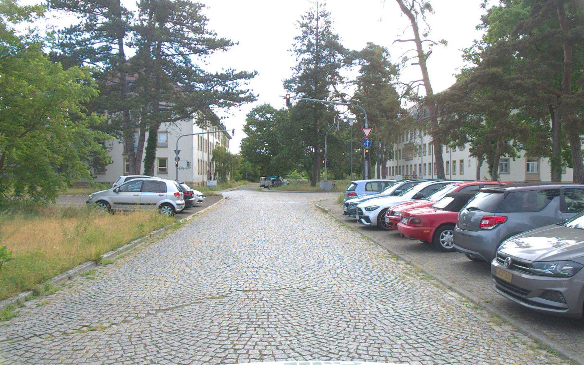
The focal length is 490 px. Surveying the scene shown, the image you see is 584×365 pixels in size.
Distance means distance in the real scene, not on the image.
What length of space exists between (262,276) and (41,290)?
10.4 ft

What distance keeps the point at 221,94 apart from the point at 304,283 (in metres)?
32.3

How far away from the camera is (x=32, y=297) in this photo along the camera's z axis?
663 centimetres

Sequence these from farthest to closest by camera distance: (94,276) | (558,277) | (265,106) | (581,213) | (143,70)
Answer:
(265,106)
(143,70)
(94,276)
(581,213)
(558,277)

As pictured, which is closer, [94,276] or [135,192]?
[94,276]

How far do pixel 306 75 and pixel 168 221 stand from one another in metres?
48.3

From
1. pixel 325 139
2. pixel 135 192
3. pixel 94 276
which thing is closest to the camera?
pixel 94 276

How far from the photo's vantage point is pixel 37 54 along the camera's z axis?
1717cm

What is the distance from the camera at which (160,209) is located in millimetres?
17032

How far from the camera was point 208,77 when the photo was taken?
4132 centimetres

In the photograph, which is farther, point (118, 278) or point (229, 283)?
point (118, 278)

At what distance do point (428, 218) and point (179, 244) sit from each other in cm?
571

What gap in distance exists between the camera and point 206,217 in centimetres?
1972

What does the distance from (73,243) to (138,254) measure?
1352 mm

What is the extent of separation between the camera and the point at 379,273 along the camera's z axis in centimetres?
815

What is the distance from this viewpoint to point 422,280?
7.90 metres

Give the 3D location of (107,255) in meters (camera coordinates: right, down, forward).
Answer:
(-3.78, 1.45, 9.83)

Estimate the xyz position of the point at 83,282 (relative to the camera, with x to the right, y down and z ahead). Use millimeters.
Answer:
(-3345, 1535, 7695)

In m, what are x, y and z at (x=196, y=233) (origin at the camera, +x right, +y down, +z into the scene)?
(-2.82, 1.45, 13.85)

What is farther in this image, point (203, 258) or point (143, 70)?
point (143, 70)

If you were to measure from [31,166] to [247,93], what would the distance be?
2153 centimetres

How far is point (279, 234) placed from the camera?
13.3 m

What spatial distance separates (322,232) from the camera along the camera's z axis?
14.1 metres
